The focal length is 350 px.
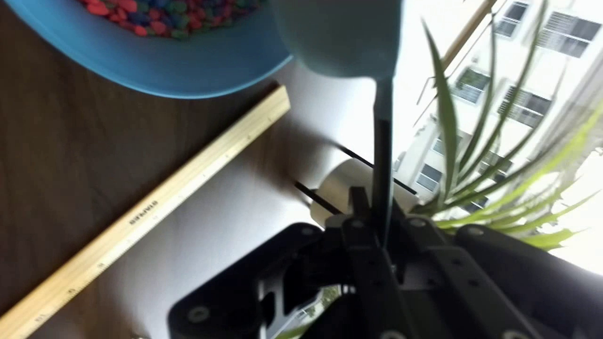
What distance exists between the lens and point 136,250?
0.289 metres

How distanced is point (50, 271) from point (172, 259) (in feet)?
0.339

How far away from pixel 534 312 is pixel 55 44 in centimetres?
17.5

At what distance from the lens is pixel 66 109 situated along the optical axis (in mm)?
191

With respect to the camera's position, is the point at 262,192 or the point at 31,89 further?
the point at 262,192

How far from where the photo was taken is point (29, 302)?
9.29 inches

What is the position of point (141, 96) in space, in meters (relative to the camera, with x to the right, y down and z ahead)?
(-0.104, -0.047, 0.220)

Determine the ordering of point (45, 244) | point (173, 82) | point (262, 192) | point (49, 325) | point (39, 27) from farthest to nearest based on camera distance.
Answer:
point (262, 192), point (49, 325), point (45, 244), point (173, 82), point (39, 27)

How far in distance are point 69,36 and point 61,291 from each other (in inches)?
8.17

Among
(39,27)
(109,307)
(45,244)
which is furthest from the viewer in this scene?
(109,307)

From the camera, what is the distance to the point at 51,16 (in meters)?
0.119

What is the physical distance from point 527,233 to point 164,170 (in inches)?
12.48

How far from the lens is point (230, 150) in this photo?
302 mm

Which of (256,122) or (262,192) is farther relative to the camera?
(262,192)

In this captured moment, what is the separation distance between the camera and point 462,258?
0.099 meters

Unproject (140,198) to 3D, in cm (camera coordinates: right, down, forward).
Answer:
(-12.5, 2.1, 26.3)

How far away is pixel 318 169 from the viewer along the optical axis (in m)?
0.453

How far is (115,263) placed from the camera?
0.280 meters

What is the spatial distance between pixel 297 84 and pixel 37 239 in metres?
0.231

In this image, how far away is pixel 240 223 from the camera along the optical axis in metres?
0.384

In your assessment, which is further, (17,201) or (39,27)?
(17,201)

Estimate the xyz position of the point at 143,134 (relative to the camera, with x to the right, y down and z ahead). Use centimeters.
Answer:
(-10.9, -2.4, 23.5)
